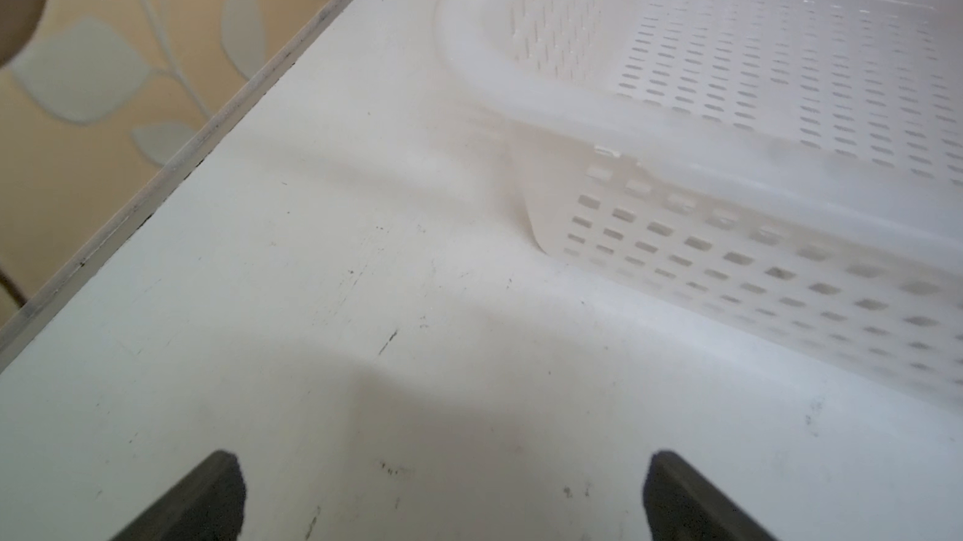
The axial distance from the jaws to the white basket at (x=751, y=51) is 21.6 cm.
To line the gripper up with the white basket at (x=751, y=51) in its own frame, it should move 19.6 cm to the right and 7.2 cm up.
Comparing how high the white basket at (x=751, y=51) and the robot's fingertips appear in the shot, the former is higher.
